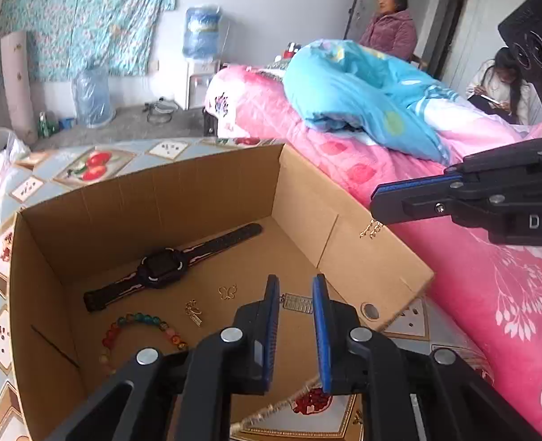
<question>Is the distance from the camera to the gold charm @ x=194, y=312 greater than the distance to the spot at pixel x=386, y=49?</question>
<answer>no</answer>
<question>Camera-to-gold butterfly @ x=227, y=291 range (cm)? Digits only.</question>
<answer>27.9</answer>
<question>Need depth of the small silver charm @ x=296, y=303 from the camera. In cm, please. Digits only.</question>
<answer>28.1</answer>
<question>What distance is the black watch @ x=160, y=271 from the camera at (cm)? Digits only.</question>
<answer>26.7</answer>
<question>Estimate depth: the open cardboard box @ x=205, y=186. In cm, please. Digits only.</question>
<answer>28.5</answer>
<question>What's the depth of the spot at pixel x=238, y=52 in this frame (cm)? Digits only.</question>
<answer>183.6</answer>
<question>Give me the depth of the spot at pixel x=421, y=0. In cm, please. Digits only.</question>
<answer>207.7</answer>
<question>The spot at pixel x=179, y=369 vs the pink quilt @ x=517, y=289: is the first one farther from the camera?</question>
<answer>no</answer>
